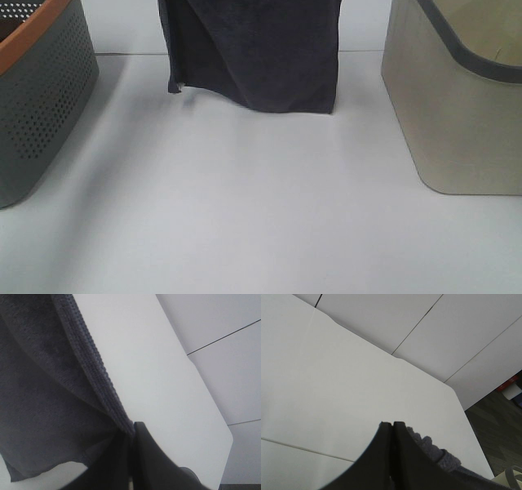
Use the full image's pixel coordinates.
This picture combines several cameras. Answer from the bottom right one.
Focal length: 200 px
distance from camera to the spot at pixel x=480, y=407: 363.9 centimetres
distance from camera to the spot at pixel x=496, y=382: 135.1 centimetres
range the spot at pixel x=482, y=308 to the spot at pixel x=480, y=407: 306.9 centimetres
